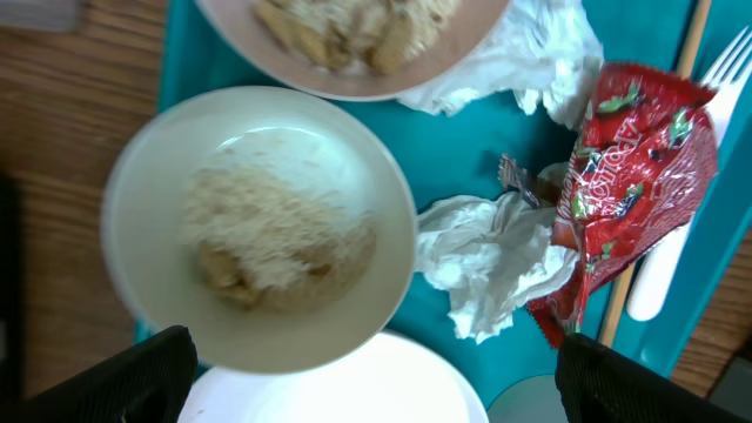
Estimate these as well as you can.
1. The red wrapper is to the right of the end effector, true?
yep
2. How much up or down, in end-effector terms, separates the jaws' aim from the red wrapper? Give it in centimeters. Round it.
up by 2 centimeters
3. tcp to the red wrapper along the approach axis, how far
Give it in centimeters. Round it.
7 centimeters
